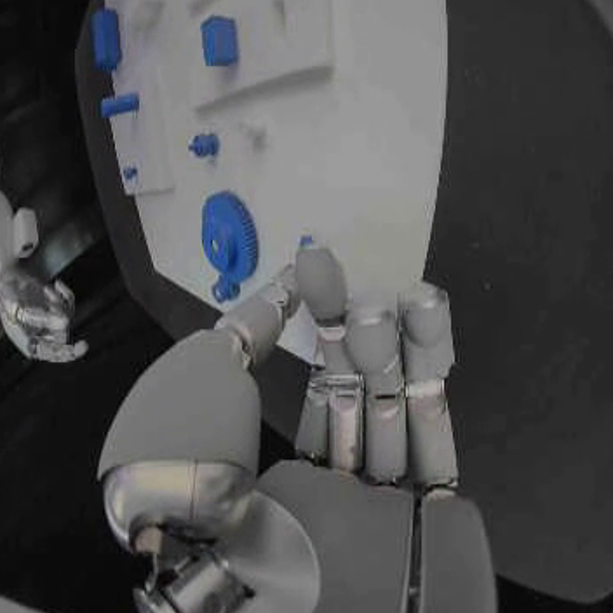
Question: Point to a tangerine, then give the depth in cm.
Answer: I can't spot any tangerine.

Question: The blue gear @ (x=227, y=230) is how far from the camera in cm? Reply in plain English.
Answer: The depth is 16.2 cm.

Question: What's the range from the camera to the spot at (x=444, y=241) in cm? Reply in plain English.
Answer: Its depth is about 10.5 cm.

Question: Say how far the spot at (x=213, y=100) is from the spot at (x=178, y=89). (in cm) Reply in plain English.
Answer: Roughly 5.8 cm.

